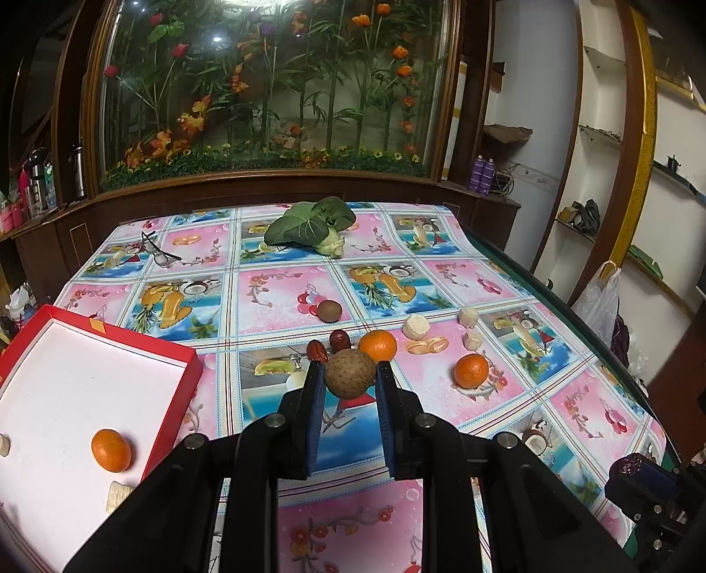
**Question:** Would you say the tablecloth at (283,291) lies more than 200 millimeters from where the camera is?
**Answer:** Yes.

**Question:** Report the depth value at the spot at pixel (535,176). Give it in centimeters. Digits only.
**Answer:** 119.2

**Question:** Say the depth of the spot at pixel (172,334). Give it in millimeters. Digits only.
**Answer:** 231

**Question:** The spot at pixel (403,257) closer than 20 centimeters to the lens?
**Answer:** No.

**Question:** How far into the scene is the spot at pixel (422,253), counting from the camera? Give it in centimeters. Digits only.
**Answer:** 45.0

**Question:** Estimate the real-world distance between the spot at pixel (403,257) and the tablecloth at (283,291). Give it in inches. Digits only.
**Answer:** 8.2

